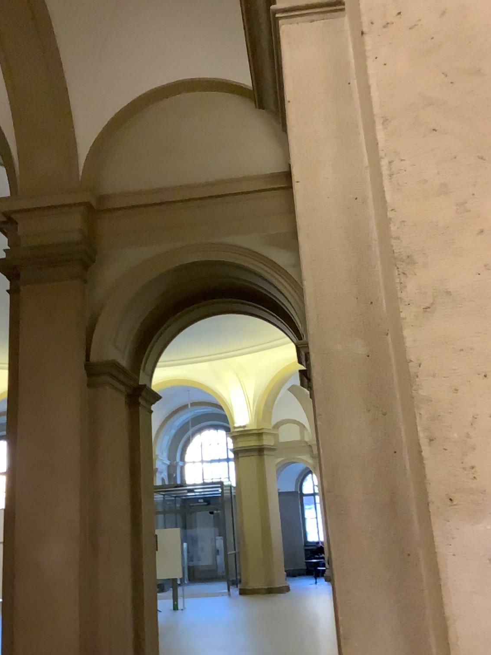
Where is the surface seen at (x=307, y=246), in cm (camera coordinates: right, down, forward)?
(15, -19, 168)

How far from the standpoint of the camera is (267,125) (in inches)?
83.8

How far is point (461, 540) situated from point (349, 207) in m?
0.79

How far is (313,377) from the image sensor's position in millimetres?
1569

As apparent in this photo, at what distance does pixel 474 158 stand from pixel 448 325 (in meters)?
0.37

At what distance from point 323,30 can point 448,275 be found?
31.6 inches

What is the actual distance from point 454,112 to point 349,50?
0.38 metres

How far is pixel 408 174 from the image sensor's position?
1.48 meters

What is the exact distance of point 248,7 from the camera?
192cm

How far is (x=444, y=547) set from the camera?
1.29 metres

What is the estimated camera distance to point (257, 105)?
2.12 metres

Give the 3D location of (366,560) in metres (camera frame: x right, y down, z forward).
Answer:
(0.25, 0.49, 1.47)

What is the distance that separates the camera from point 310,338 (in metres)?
1.63

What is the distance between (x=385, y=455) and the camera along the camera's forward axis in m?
1.51

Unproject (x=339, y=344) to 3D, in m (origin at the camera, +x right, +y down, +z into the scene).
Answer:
(0.21, 0.04, 1.59)

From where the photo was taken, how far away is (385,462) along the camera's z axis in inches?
59.3
